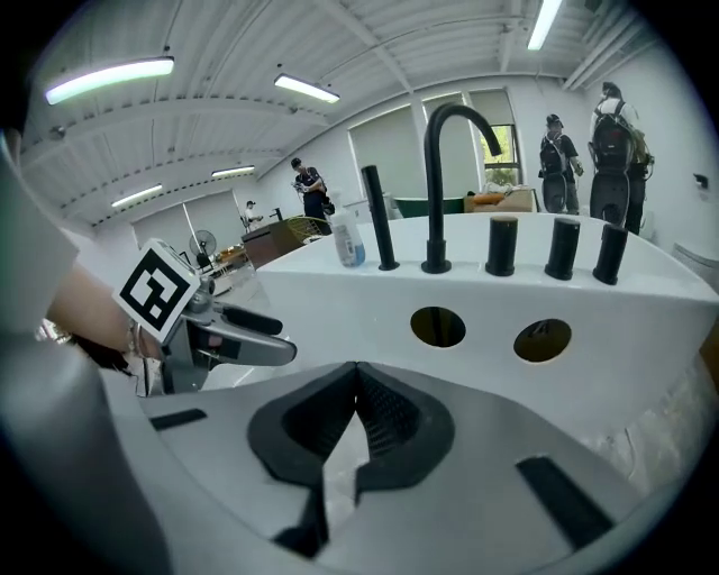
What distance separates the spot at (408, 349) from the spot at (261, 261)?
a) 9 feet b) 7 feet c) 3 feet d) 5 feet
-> b) 7 feet
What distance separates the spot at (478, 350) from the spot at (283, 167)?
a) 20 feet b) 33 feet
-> a) 20 feet
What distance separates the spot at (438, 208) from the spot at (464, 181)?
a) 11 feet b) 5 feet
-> a) 11 feet
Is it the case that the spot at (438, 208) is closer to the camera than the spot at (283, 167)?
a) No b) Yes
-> b) Yes
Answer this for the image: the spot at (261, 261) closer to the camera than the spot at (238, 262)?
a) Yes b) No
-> a) Yes
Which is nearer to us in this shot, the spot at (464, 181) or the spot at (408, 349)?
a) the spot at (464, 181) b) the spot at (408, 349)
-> b) the spot at (408, 349)
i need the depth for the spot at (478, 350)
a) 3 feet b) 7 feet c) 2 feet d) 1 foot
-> d) 1 foot
